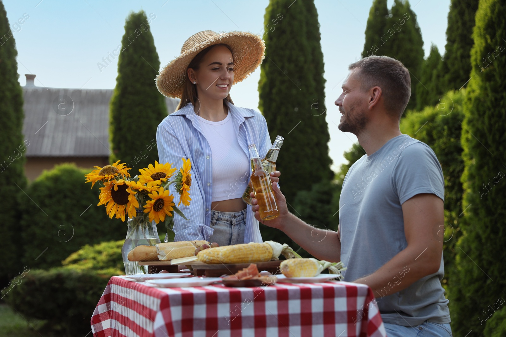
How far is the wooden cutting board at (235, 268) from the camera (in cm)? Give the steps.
Edge pixels: (193, 270), (279, 267)
Actual size ~ 28.9 cm
Apparent size = sqrt((279 - 193)**2 + (270 - 267)**2) = 86 px
Focal length ~ 470 px
Depth = focal length * actual size / apparent size = 470 * 28.9 / 86 = 157.9 cm
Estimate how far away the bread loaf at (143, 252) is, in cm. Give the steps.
Edge pixels: (127, 255), (157, 254)
Actual size ~ 12.3 cm
Apparent size = sqrt((157 - 127)**2 + (255 - 254)**2) = 30 px
Depth = focal length * actual size / apparent size = 470 * 12.3 / 30 = 192.7 cm
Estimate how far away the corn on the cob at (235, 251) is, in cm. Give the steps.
Edge pixels: (197, 255), (273, 251)
Actual size ~ 25.6 cm
Apparent size = sqrt((273 - 197)**2 + (255 - 251)**2) = 76 px
Depth = focal length * actual size / apparent size = 470 * 25.6 / 76 = 158.3 cm
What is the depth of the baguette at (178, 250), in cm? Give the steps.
Edge pixels: (155, 246), (208, 242)
Actual size ~ 21.2 cm
Apparent size = sqrt((208 - 155)**2 + (246 - 242)**2) = 53 px
Depth = focal length * actual size / apparent size = 470 * 21.2 / 53 = 188.0 cm
